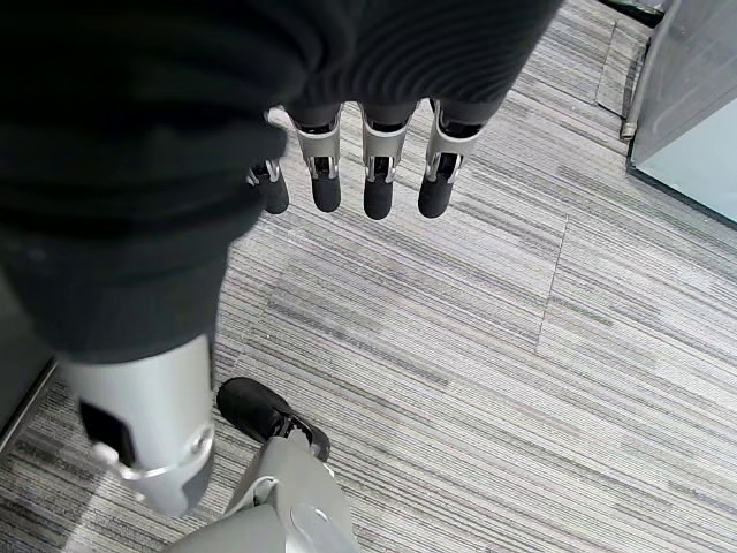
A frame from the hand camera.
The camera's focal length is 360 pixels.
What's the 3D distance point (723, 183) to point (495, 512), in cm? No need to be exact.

~73 centimeters

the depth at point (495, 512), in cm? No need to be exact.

~55 centimeters

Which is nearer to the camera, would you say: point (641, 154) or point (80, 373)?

point (80, 373)

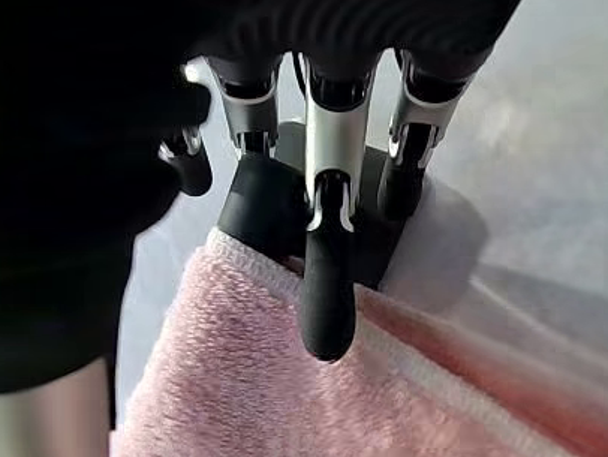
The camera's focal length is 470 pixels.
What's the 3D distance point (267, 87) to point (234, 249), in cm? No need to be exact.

~5 centimeters

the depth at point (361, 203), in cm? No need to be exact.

~19 centimeters

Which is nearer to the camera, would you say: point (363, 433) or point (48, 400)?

point (48, 400)

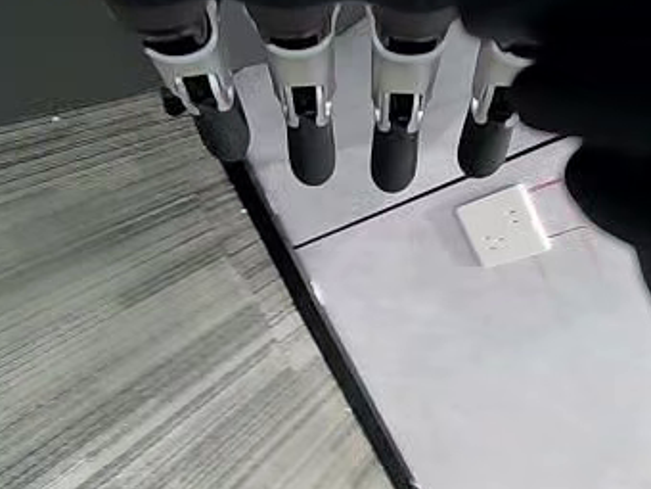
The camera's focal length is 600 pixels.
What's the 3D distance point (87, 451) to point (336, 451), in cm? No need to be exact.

~37 centimeters

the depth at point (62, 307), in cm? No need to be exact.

~68 centimeters

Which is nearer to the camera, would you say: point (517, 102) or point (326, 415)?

point (517, 102)

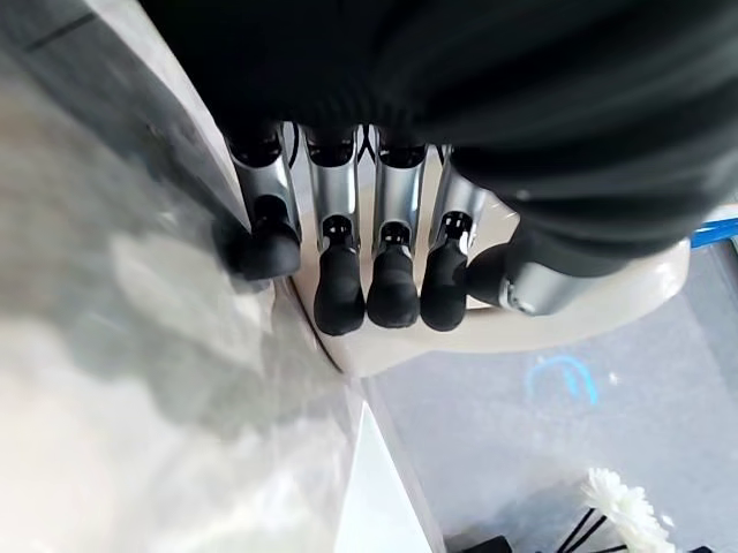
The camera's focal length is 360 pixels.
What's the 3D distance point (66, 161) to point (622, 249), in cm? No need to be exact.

~10 centimeters

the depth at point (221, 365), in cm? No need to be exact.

~9 centimeters

